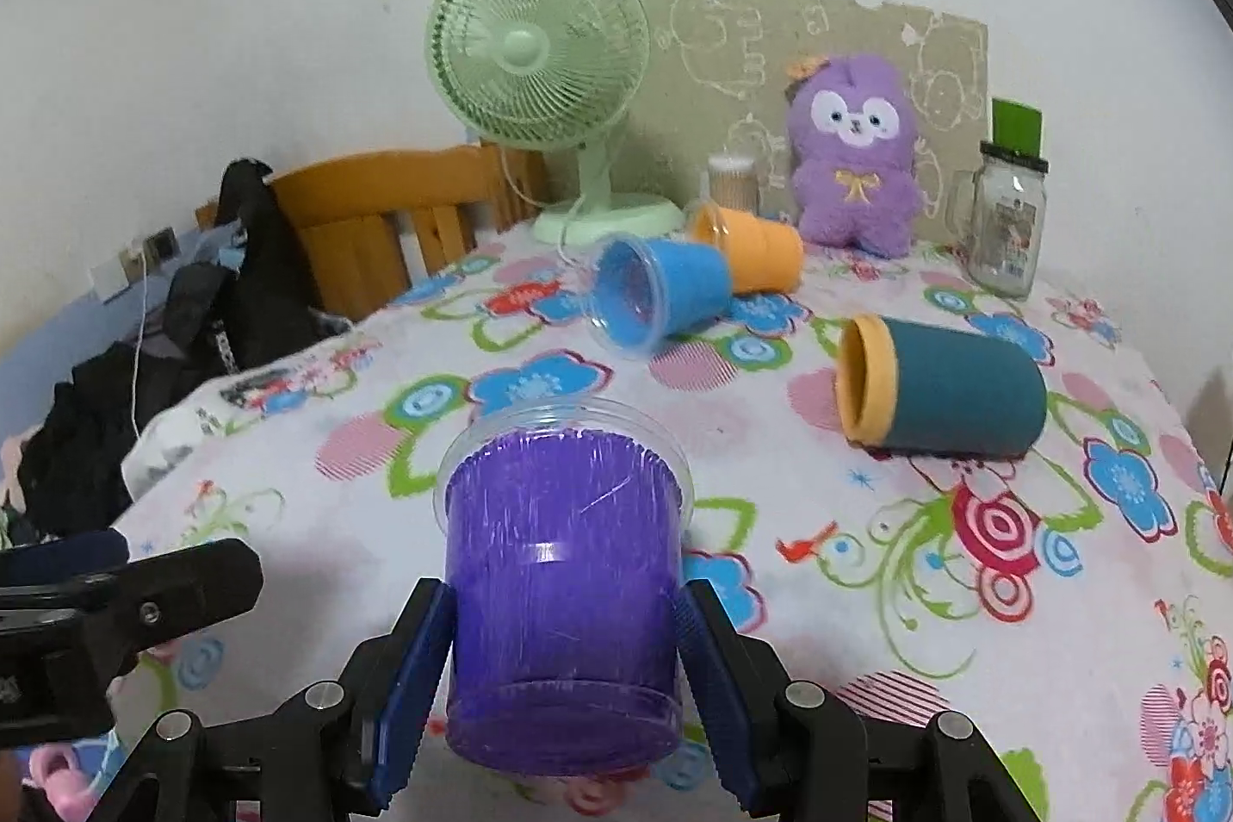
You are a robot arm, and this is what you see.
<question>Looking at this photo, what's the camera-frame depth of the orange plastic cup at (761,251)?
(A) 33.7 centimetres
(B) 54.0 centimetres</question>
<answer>(A)</answer>
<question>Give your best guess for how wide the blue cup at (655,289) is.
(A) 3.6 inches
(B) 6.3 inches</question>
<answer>(A)</answer>
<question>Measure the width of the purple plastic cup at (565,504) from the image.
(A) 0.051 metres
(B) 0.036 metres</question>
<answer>(A)</answer>
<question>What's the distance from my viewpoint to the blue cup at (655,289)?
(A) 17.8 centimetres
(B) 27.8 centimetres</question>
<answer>(B)</answer>
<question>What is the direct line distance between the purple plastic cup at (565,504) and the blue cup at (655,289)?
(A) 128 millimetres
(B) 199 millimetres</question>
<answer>(B)</answer>
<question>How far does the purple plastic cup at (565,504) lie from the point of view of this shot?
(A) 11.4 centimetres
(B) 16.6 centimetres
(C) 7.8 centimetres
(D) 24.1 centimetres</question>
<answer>(A)</answer>
